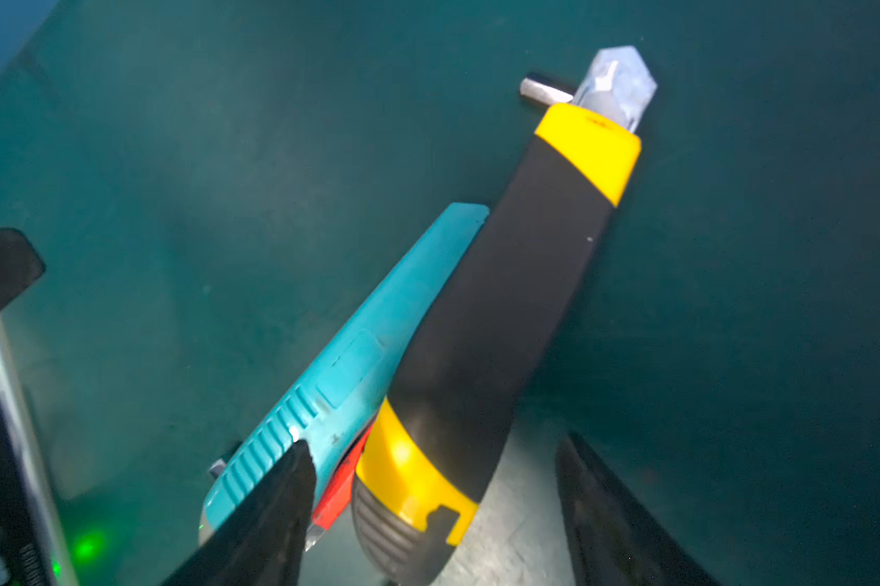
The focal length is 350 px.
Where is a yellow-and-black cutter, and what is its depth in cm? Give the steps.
Pixel: (490, 323)
Endpoints: (378, 567), (618, 47)
Span in the image = sqrt((618 - 378)^2 + (567 - 47)^2) = 573 px
Real span ≈ 15.4 cm
Depth = focal length * real span / span in the image = 350 * 15.4 / 573 = 9.4 cm
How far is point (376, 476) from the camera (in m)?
0.090
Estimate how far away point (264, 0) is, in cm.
16.1
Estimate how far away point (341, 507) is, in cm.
12.6
